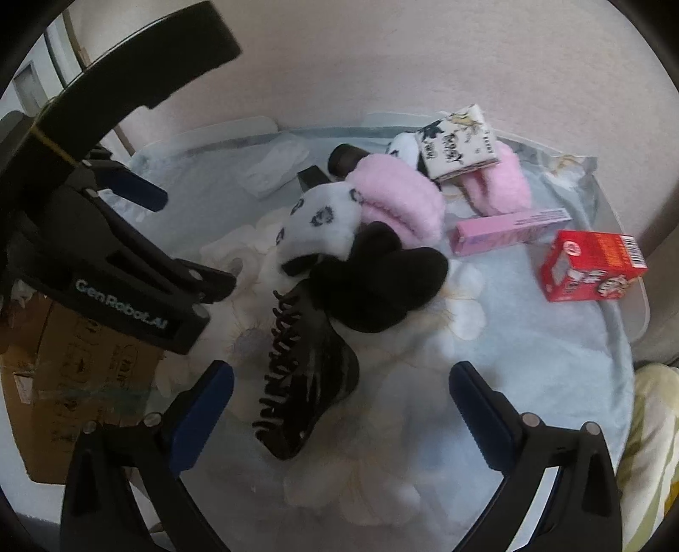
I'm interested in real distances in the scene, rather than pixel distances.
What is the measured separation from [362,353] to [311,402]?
3.9 cm

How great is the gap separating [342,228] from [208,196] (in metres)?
0.177

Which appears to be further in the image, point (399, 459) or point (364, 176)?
point (364, 176)

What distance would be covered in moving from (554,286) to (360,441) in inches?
5.80

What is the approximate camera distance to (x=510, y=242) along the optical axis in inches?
5.96

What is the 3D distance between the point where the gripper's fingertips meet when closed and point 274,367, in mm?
34

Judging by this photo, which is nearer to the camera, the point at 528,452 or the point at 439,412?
the point at 528,452

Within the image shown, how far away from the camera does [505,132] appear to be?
176 mm

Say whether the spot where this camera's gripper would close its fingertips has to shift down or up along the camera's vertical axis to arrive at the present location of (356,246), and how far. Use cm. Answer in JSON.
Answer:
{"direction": "up", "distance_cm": 5.7}

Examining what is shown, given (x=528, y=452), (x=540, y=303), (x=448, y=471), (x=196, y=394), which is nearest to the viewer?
(x=528, y=452)

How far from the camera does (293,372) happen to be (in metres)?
0.122

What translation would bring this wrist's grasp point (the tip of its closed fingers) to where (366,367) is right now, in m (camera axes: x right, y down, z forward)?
(0.014, 0.006, 0.005)

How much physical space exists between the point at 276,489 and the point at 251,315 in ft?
0.353

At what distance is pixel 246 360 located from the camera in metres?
0.145

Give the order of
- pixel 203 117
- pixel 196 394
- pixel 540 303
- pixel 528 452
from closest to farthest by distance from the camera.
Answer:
1. pixel 528 452
2. pixel 196 394
3. pixel 540 303
4. pixel 203 117

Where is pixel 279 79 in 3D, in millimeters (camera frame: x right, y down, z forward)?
(-57, -202, 189)

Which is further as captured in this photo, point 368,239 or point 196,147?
point 196,147

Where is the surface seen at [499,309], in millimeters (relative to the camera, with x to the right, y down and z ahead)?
(97, 13, 136)

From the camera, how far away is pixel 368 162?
0.511 feet

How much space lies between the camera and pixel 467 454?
0.104 m

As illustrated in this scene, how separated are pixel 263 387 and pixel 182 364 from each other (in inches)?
2.55

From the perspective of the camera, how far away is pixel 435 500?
0.309 feet

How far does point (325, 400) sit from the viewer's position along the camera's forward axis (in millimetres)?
120

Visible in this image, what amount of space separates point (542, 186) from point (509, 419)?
0.220 m

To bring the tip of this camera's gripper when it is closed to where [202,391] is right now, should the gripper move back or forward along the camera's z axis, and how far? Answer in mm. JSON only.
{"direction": "back", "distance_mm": 49}

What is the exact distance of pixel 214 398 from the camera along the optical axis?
0.284 ft

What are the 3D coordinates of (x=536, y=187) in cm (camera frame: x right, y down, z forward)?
(17.9, -9.1, 17.3)
